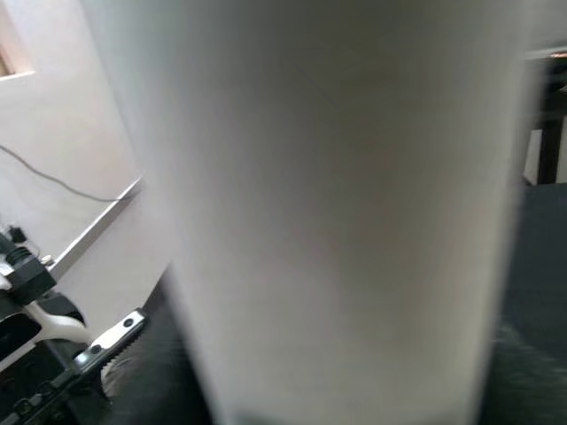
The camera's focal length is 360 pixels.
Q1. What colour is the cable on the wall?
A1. Dark grey or black

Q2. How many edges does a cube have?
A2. 12 edges

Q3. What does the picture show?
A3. A large, blurry, pale tapered object fills the middle of the view, with black and white robot parts at the lower left and a pale wall with a cable behind.

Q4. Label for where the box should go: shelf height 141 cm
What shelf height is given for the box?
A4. The shelf height given for the box is 141 cm.

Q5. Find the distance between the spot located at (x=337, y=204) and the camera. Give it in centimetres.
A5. 4.7

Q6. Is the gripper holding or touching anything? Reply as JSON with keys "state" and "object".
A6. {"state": "unclear", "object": null}

